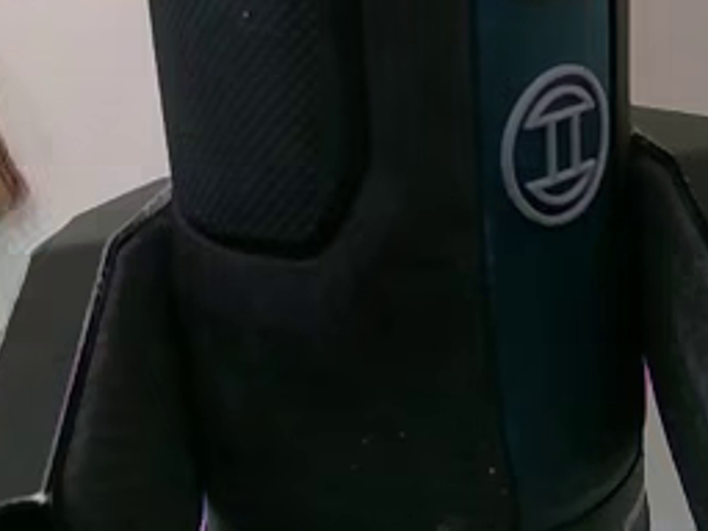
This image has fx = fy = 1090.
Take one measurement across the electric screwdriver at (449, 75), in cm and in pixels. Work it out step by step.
Real size ≈ 3.3 cm
Endpoints: (161, 83), (626, 71)
Size in pixels = sqrt((626 - 161)^2 + (83 - 71)^2) = 465 px
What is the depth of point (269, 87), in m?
0.072
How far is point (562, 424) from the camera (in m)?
0.078
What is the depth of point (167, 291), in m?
0.084
